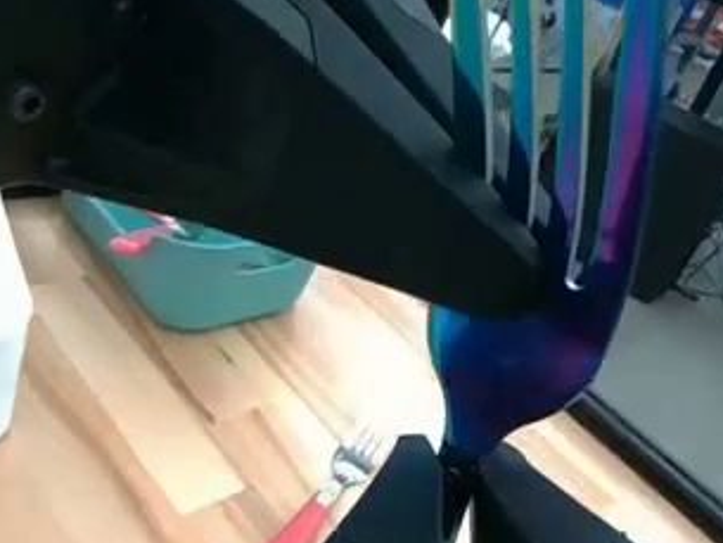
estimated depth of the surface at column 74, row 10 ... 10 centimeters
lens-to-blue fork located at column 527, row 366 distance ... 10 centimeters
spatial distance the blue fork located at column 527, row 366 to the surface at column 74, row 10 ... 7 centimeters
